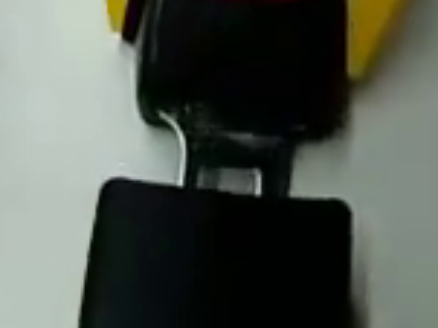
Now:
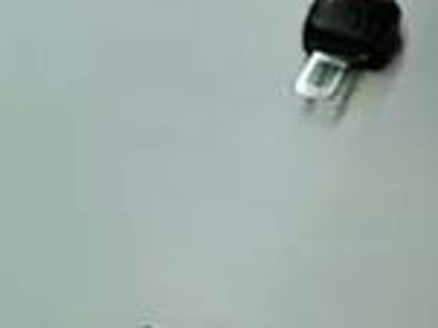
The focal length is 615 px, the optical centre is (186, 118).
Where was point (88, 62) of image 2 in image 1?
out of view
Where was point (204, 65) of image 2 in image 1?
out of view
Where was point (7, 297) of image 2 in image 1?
out of view
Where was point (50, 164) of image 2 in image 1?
out of view
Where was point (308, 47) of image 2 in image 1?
out of view
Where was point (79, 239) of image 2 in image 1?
out of view
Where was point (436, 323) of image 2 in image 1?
out of view
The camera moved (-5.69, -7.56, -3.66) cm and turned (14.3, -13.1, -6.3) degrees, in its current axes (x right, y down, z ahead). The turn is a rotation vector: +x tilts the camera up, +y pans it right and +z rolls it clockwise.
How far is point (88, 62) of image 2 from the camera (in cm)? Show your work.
In image 1: out of view, so can't triangulate
Depth by eye ≈ 37.5 cm
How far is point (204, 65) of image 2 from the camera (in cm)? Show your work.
In image 1: out of view, so can't triangulate
Depth by eye ≈ 35.9 cm
